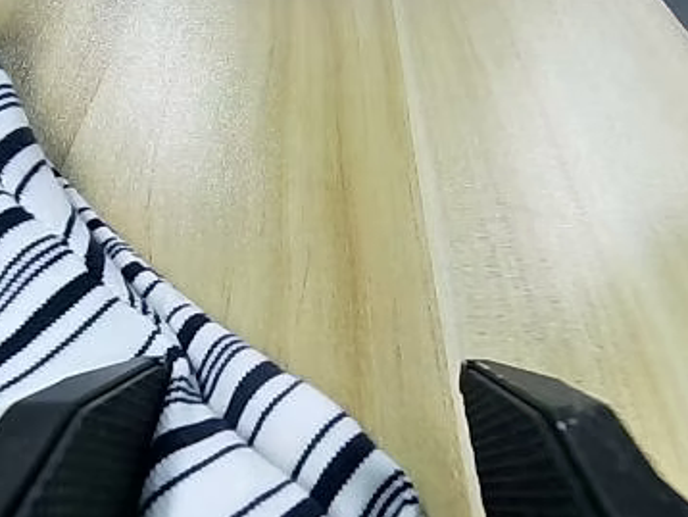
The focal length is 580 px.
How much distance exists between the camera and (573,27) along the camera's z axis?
0.730 ft

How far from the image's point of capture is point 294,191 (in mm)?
148

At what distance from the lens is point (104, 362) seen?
101 mm

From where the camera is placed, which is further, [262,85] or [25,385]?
[262,85]

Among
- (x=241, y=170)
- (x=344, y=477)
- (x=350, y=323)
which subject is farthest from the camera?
(x=241, y=170)

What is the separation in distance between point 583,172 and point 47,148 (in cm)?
13.7

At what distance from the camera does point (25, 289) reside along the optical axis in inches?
4.30

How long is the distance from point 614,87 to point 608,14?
0.051m

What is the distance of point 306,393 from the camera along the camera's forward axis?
3.80 inches

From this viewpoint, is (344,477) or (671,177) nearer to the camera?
(344,477)

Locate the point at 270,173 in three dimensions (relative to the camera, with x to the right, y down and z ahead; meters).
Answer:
(-0.019, -0.021, 0.151)

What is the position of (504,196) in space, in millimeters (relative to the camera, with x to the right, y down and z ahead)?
(41, -15, 153)

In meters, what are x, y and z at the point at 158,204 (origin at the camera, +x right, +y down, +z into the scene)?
(-0.043, -0.012, 0.136)

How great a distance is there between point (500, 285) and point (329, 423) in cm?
5.8

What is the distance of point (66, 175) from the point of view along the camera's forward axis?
0.455 ft

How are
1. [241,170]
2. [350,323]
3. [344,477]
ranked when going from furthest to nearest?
[241,170]
[350,323]
[344,477]

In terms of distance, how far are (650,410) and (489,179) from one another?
72 mm

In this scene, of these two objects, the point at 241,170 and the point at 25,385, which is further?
the point at 241,170

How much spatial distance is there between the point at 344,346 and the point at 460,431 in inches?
1.07

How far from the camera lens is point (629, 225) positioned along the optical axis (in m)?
0.148

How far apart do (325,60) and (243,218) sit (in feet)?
0.256

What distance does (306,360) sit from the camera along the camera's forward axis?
10.8 centimetres

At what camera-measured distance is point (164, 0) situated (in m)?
0.210
